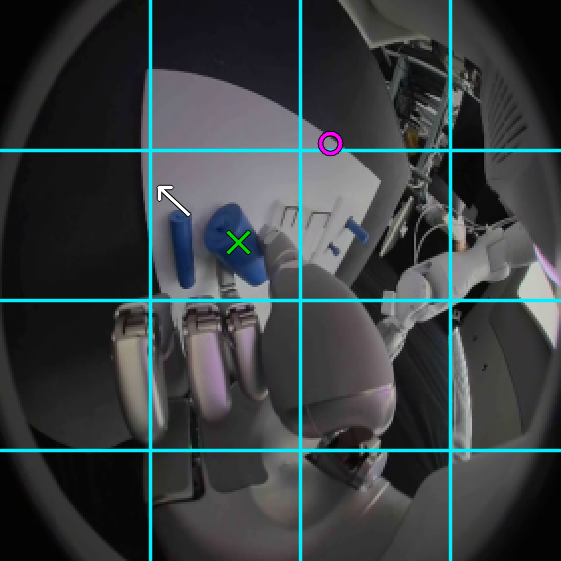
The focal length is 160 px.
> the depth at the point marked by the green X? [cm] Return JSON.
{"value_cm": 10.7}
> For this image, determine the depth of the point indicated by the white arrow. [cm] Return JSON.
{"value_cm": 7.3}
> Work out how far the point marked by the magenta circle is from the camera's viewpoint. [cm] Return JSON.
{"value_cm": 14.6}
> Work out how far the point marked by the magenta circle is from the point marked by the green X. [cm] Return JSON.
{"value_cm": 13.7}
